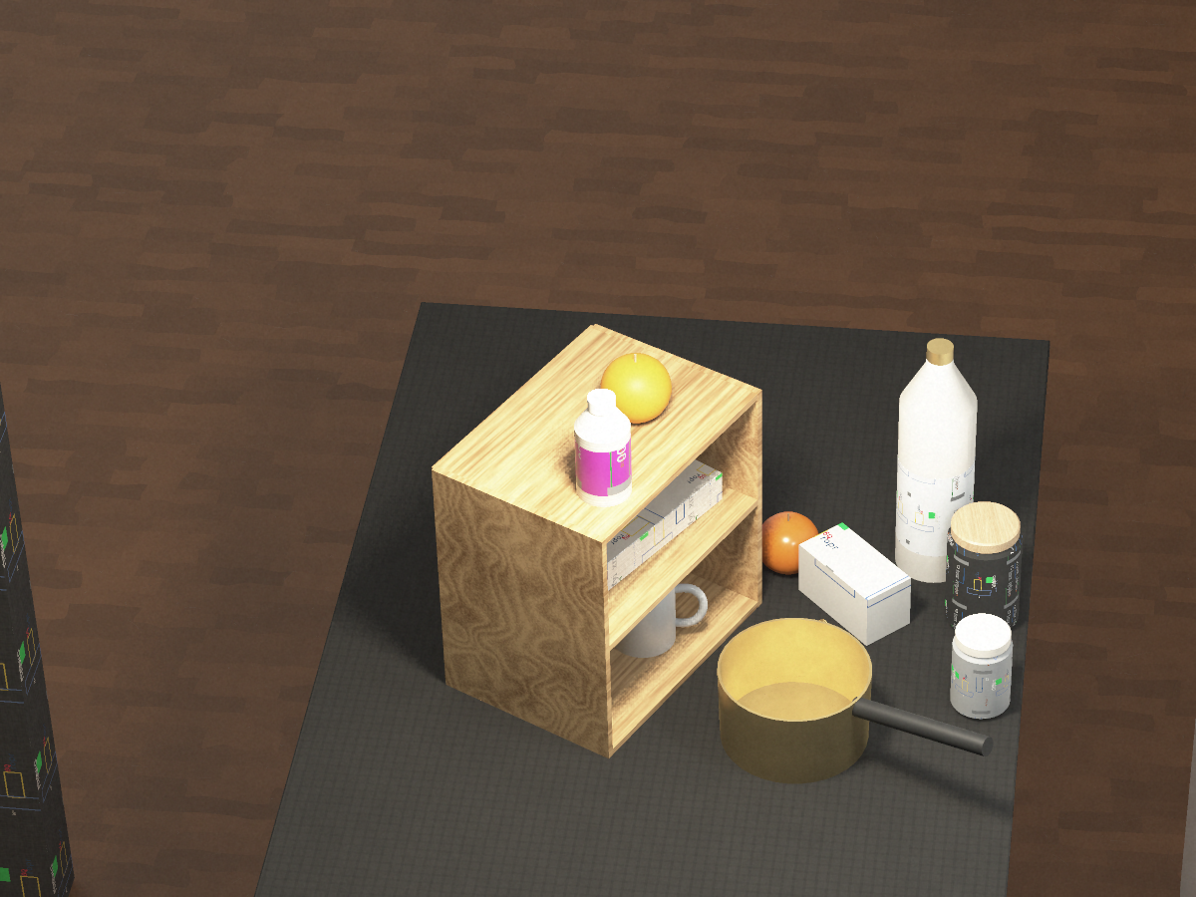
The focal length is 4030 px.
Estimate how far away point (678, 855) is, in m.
4.330
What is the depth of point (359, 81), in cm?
721.7
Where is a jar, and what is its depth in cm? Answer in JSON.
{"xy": [983, 563], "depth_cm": 451.4}
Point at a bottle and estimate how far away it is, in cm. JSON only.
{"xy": [603, 451], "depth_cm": 425.3}
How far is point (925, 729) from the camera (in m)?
4.317
